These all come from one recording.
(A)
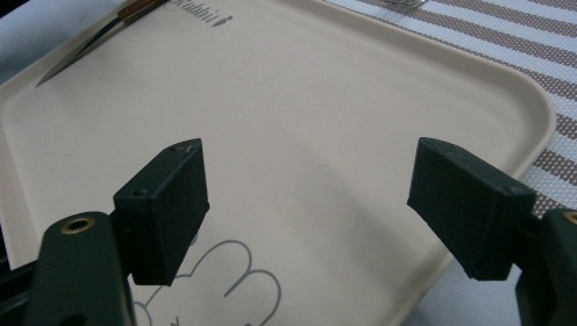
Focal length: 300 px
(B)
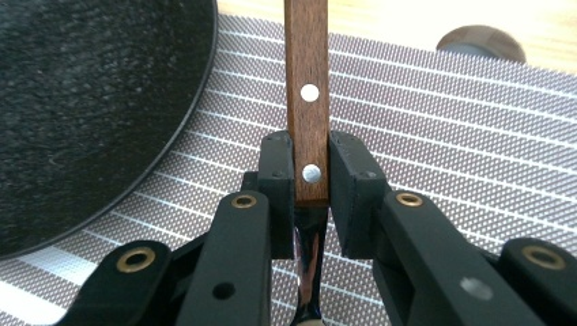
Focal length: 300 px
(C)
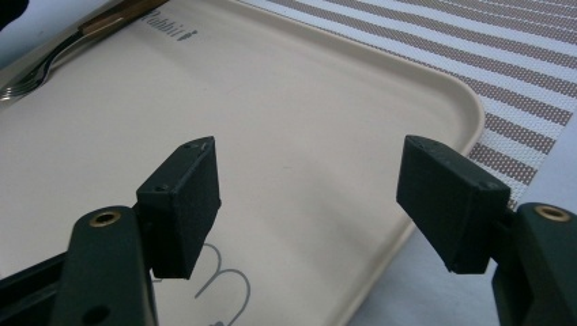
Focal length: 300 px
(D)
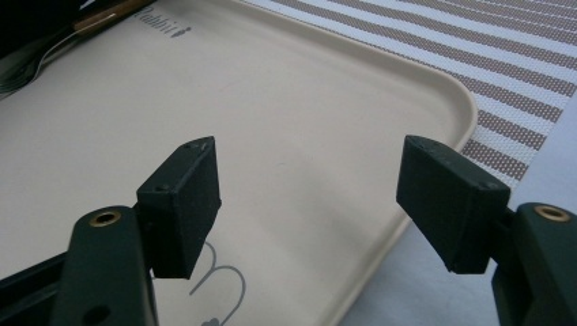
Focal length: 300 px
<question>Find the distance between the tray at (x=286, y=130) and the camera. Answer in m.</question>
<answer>Around 0.187 m</answer>
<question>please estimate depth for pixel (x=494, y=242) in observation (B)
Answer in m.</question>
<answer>Around 0.123 m</answer>
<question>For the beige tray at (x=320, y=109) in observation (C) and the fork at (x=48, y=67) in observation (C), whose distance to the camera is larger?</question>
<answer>The fork</answer>
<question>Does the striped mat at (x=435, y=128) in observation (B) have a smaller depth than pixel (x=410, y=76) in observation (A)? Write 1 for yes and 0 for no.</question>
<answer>1</answer>
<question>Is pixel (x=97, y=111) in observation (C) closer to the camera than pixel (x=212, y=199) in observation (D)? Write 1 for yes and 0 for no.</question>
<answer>0</answer>
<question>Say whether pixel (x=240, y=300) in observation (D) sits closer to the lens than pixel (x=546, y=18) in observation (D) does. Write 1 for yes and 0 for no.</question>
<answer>1</answer>
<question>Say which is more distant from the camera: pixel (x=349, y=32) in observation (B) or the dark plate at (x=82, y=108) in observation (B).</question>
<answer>Pixel (x=349, y=32) in observation (B)</answer>
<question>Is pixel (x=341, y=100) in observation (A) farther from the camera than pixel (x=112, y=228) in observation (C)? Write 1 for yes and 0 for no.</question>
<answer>1</answer>
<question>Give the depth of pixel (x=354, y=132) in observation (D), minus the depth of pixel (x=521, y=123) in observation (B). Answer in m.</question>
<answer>0.039 m</answer>
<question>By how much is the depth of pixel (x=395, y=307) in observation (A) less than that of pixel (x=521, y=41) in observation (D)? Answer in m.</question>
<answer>0.076 m</answer>
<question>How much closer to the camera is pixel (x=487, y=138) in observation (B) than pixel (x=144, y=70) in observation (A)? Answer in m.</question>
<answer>0.122 m</answer>
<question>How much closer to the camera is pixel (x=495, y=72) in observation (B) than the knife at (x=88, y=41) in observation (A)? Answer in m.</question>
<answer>0.153 m</answer>
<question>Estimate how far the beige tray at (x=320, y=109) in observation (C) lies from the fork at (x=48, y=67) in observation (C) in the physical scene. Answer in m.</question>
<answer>Around 0.279 m</answer>
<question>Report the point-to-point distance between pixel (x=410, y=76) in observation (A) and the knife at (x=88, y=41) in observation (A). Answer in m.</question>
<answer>Around 0.312 m</answer>
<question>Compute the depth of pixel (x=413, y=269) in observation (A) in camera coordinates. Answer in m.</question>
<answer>Around 0.126 m</answer>
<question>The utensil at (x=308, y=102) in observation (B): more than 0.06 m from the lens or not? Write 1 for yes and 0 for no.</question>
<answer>1</answer>
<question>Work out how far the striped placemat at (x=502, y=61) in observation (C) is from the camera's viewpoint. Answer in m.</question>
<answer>Around 0.189 m</answer>
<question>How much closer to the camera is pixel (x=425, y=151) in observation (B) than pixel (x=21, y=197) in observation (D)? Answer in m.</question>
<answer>0.059 m</answer>
